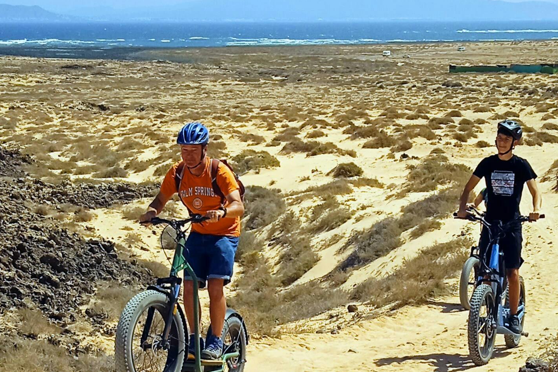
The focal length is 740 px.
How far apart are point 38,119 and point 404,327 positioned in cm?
3100

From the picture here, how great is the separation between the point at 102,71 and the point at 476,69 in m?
37.2

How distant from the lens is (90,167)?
23455mm

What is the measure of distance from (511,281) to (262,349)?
2.39 m

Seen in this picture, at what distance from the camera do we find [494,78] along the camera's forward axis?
55516 millimetres

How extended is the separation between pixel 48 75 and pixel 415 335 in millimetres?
67713

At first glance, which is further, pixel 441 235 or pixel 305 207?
pixel 305 207

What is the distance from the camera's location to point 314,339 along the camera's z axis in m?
7.54

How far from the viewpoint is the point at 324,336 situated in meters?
7.67

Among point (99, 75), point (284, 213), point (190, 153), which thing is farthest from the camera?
point (99, 75)

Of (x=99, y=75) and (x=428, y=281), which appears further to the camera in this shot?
(x=99, y=75)

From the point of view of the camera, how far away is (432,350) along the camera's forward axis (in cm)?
684

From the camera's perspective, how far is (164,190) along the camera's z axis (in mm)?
5081

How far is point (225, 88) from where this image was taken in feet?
191

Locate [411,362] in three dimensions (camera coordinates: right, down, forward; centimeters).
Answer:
(117, 155, 643)

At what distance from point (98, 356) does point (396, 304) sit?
354 centimetres

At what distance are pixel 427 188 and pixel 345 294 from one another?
266 inches

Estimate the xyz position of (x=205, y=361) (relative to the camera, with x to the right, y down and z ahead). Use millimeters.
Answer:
(-508, 1213, 5082)

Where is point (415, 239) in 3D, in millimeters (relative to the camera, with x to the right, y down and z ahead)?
(2319, 899, 12444)

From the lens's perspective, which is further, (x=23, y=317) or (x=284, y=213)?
(x=284, y=213)

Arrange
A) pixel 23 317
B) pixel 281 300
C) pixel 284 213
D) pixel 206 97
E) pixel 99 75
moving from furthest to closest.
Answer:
pixel 99 75 > pixel 206 97 > pixel 284 213 > pixel 281 300 > pixel 23 317

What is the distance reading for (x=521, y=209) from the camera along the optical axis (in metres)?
13.3

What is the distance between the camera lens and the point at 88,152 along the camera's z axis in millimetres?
26204
